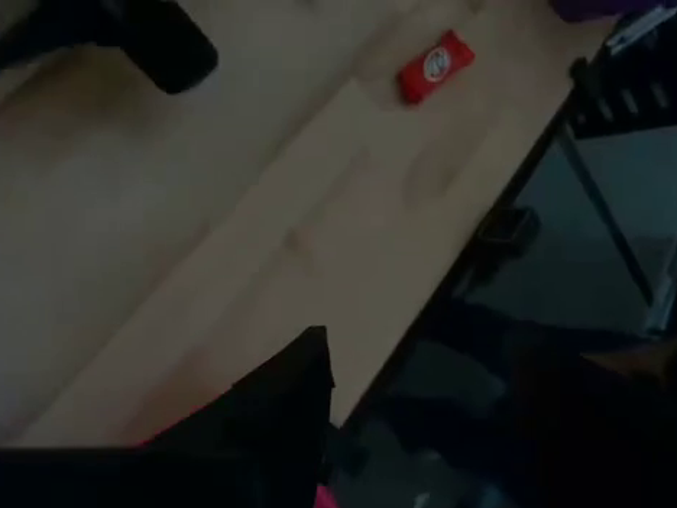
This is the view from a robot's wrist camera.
Looking at the red candy bar at (447, 58), how wide is it? Give it in cm. Number only. 3.1
